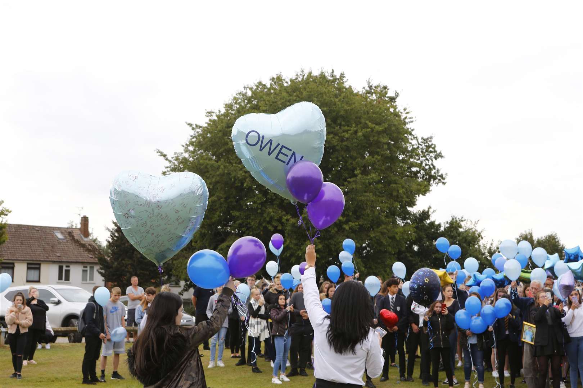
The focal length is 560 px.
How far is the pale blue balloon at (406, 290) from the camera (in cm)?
1121.9
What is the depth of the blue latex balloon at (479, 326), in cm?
909.4
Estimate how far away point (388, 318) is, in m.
5.012
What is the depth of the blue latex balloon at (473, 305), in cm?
911.7
